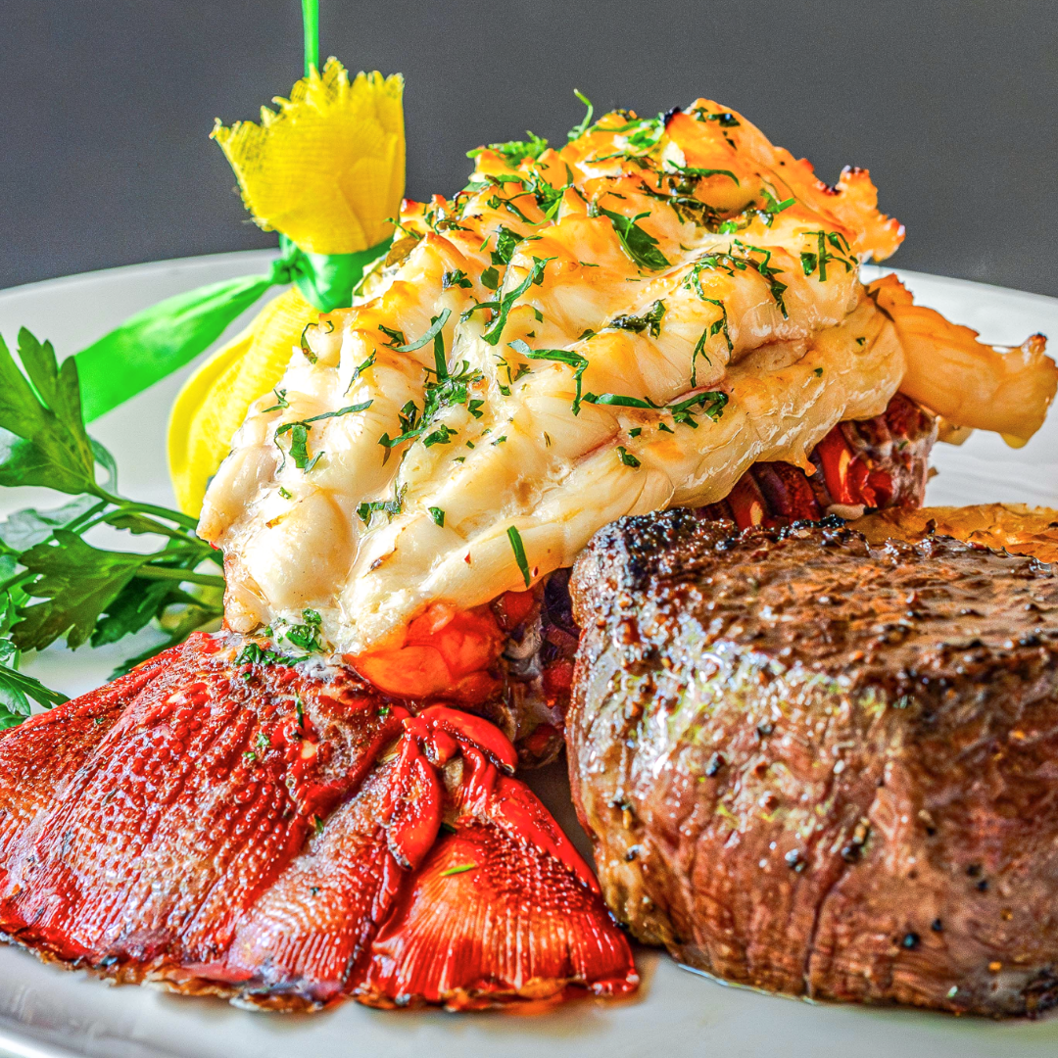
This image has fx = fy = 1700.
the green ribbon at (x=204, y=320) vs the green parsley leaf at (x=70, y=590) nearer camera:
the green parsley leaf
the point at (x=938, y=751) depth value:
169 mm
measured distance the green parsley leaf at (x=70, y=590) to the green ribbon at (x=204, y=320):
75 mm
